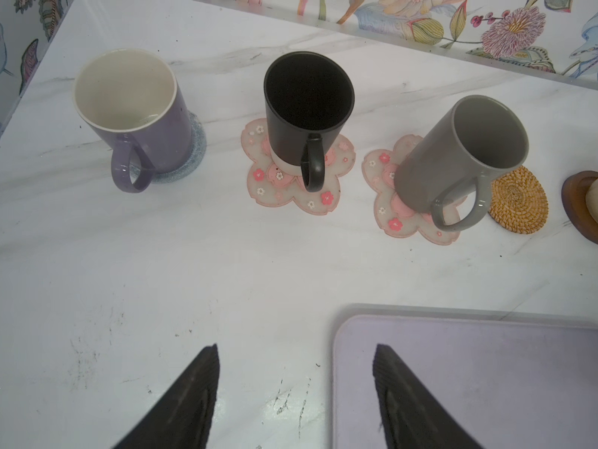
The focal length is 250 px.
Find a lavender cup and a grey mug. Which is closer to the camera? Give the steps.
Lavender cup: at (123, 91), depth ≈ 26.2 cm
Grey mug: at (464, 159), depth ≈ 23.2 cm
Compare the depths: 23.2 < 26.2
Closer: grey mug
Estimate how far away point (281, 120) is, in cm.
22.4
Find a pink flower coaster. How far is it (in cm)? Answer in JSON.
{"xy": [275, 188], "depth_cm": 31.5}
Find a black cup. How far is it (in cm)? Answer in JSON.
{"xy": [307, 85], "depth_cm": 27.5}
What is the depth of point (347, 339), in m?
0.27
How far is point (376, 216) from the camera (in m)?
0.32
